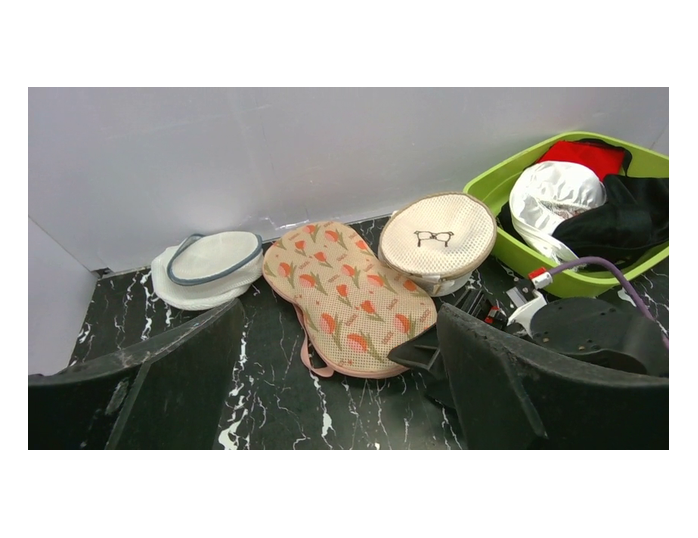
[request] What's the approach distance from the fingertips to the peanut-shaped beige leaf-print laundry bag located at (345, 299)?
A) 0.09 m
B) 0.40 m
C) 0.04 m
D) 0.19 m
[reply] D) 0.19 m
